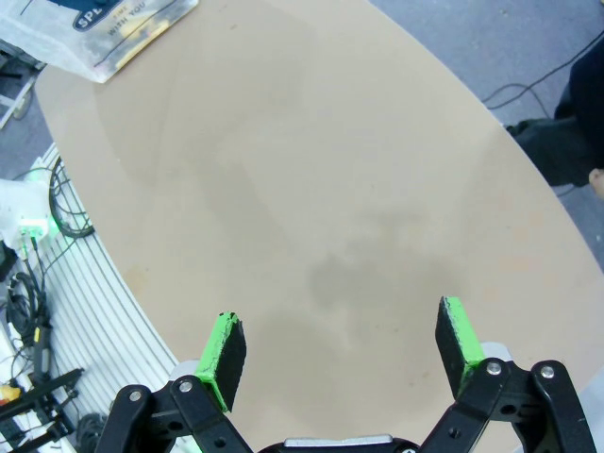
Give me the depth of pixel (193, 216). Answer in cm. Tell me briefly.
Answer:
The depth of pixel (193, 216) is 49.0cm.
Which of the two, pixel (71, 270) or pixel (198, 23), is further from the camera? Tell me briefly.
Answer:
Of the pair pixel (71, 270) and pixel (198, 23), the one farther out is pixel (71, 270).
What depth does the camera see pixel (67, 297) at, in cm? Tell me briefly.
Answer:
Measured from the camera, pixel (67, 297) is 65.4cm away.
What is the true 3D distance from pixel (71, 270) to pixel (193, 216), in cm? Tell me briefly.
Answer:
A string stretched from pixel (71, 270) to pixel (193, 216) would measure 42.1cm.
